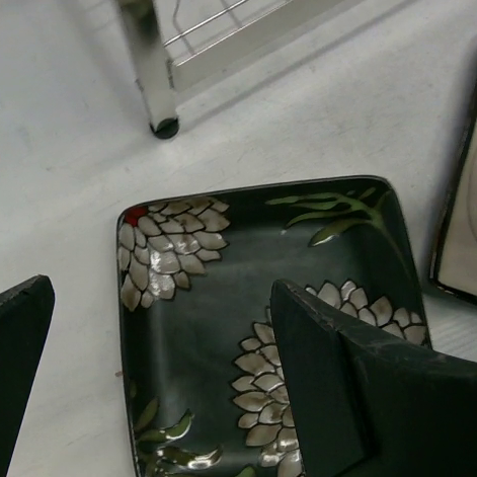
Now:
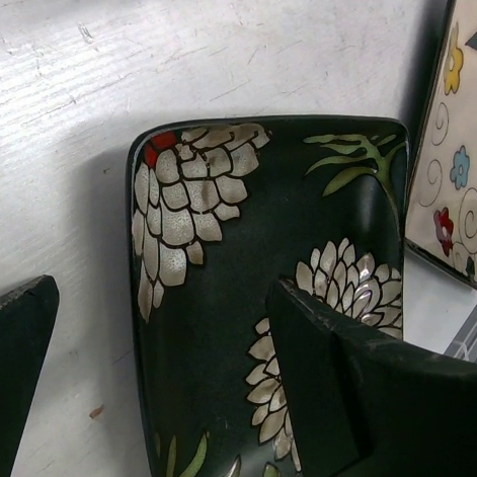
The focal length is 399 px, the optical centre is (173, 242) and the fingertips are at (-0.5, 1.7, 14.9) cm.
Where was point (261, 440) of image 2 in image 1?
[248, 443]
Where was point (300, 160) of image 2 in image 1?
[276, 217]
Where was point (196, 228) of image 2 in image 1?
[181, 264]
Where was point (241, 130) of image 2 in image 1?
[195, 201]
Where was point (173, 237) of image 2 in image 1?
[162, 268]
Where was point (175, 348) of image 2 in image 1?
[163, 339]
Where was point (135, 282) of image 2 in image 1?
[119, 284]
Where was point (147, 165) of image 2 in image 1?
[130, 224]
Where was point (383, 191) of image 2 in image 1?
[383, 238]
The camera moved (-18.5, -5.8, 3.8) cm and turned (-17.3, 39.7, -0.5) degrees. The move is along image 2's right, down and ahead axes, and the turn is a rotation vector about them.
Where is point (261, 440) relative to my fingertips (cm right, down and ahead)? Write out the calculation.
In image 1: (248, 443)
Lens distortion: small
Without the rotation = (248, 443) rotated by (17.3, -39.7, 0.5) degrees = (-45, 318)
Parallax in x = -45 - 261 = -306 px
Pixels from centre = -45 - 173 = -218 px
Depth = (focal length * move right - pixels from centre * move ahead) / parallax = (399 * (-18.5) - (-218) * 3.8) / (-306) = (-7381.5 - (-828.4)) / (-306) = -6553.1 / (-306) = 21.4 cm
Right of the camera = (x - centre x) * depth / focal length = (261 - 173) * 21.4 / 399 = 4.7 cm
Down from the camera = (y - centre y) * depth / focal length = (440 - 242) * 21.4 / 399 = 10.6 cm
From the fingertips = (right, down, depth) - fingertips = (4.7, 10.6, 21.4) - (-0.5, 1.7, 14.9) = (5.2, 8.9, 6.5) cm
Between the fingers? no
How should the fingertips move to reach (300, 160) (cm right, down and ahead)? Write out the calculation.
In image 1: (276, 217)
Lens distortion: small
Without the rotation = (276, 217) rotated by (17.3, -39.7, 0.5) degrees = (-20, 77)
Parallax in x = -20 - 300 = -320 px
Pixels from centre = -20 - 173 = -193 px
Depth = (focal length * move right - pixels from centre * move ahead) / parallax = (399 * (-18.5) - (-193) * 3.8) / (-320) = (-7381.5 - (-733.4)) / (-320) = -6648.1 / (-320) = 20.8 cm
Right of the camera = (x - centre x) * depth / focal length = (300 - 173) * 20.8 / 399 = 6.6 cm
Down from the camera = (y - centre y) * depth / focal length = (160 - 242) * 20.8 / 399 = -4.3 cm
From the fingertips = (right, down, depth) - fingertips = (6.6, -4.3, 20.8) - (-0.5, 1.7, 14.9) = (7.1, -6.0, 5.9) cm
Between the fingers? no
